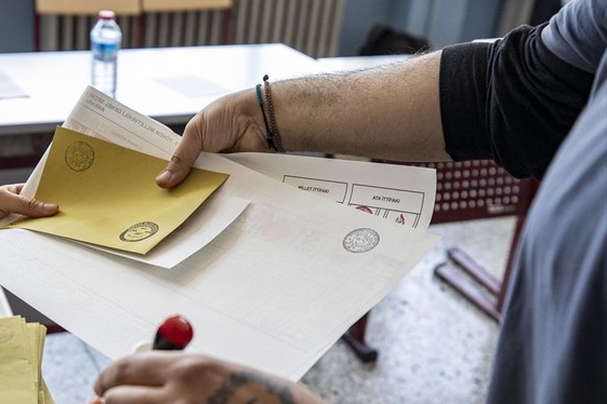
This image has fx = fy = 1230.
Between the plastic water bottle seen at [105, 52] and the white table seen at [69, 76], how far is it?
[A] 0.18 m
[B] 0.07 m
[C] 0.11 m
[A]
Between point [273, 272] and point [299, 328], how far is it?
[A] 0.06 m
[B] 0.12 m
[B]
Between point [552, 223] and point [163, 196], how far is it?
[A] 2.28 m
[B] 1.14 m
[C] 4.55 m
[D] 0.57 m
[D]
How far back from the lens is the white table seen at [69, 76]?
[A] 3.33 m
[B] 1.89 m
[A]
